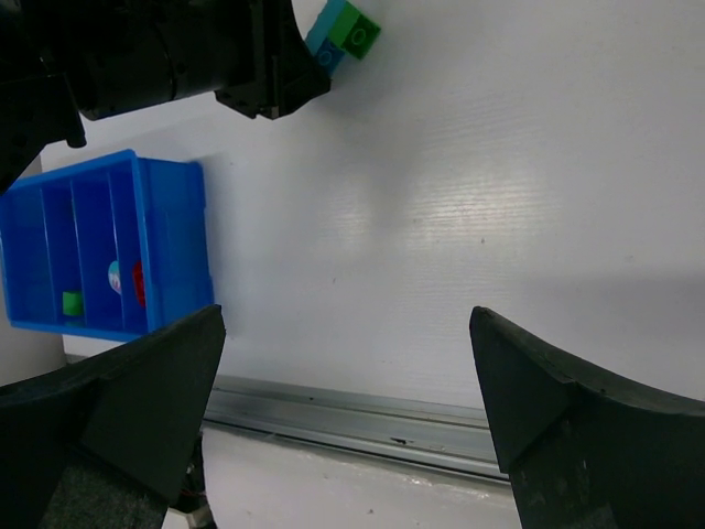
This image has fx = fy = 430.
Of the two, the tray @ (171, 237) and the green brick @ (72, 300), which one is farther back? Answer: the green brick
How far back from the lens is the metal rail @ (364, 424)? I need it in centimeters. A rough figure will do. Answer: 42 centimeters
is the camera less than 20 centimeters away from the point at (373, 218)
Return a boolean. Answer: false
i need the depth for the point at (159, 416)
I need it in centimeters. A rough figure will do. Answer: 10 centimeters
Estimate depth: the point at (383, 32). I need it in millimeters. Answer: 363 millimeters
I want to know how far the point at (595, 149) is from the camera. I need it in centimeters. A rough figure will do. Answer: 29 centimeters
